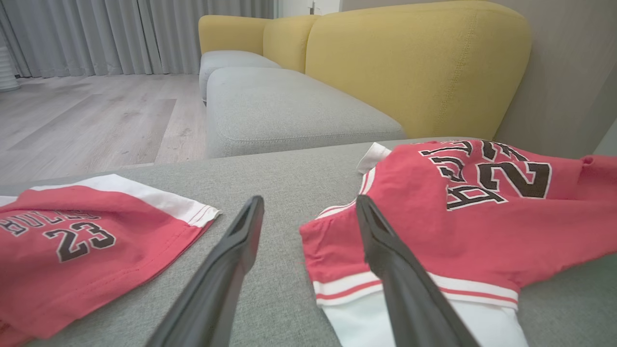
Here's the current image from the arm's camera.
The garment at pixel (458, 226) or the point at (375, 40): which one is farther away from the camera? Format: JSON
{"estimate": "point at (375, 40)"}
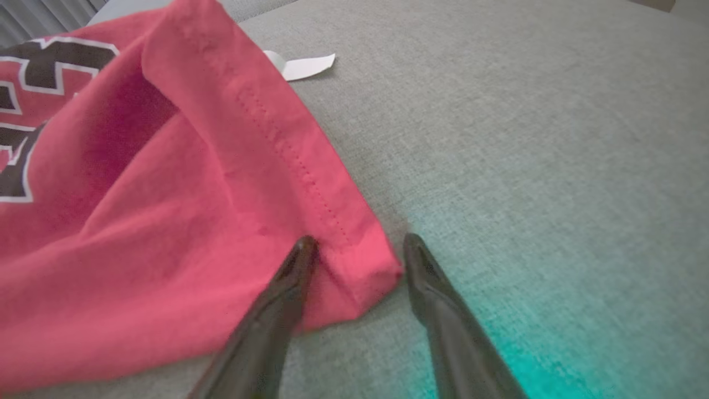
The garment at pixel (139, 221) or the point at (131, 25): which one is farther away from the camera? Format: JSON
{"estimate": "point at (131, 25)"}
